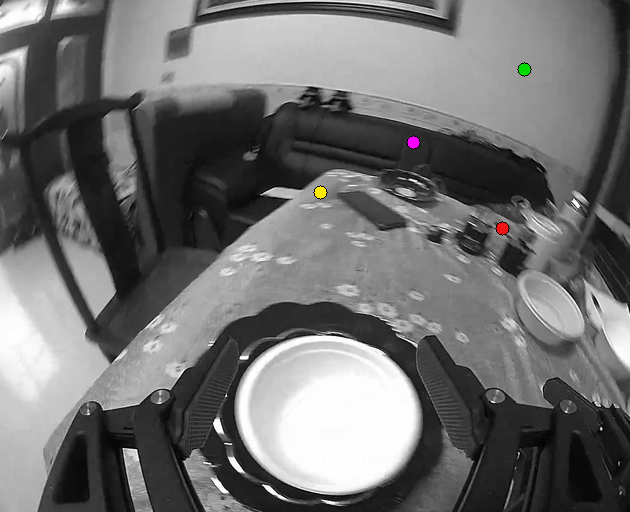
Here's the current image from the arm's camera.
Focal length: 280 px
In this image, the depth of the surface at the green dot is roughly 107 cm.
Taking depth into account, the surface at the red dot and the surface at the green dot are 145 cm apart.
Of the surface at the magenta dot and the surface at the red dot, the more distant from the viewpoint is the surface at the magenta dot.
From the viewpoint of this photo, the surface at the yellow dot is 61 cm away.
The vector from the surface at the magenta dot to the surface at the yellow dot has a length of 106 cm.
